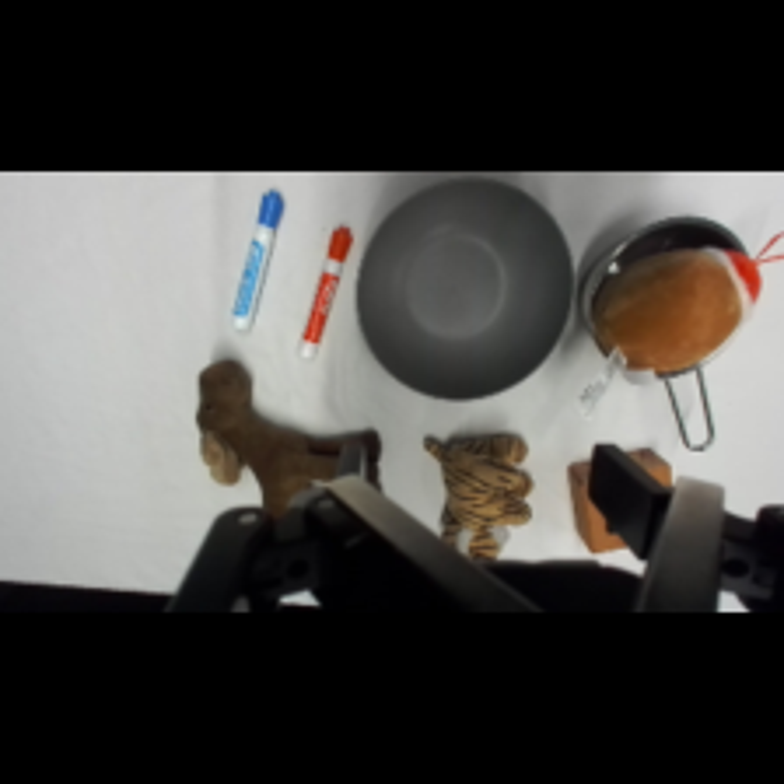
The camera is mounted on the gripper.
Question: From the grey bowl seen at (467, 285), how far is the orange ball seen at (680, 309), in millimeters? A rough figure will do. Reply in plain English.
Answer: The vector from the grey bowl to the orange ball has a length of 170 mm.

Question: Find the depth of the deer. Give it in millimeters. A rough figure will do. Reply in plain English.
Answer: The depth at the deer is 404 mm.

Question: Taking depth into account, what's the distance between the stripy plush toy seen at (477, 484) and the deer seen at (264, 446), in millimeters? A rough figure will do. Reply in plain English.
Answer: From the stripy plush toy to the deer it is 205 mm.

Question: Please work out how wide the grey bowl is. Give it in millimeters. A rough figure will do. Reply in plain English.
Answer: The physical width of the grey bowl comes out to 179 mm.

Question: nearer the camera? the orange ball or the grey bowl
Reply in plain English.
Answer: Of the orange ball and the grey bowl, the camera is closer to the orange ball.

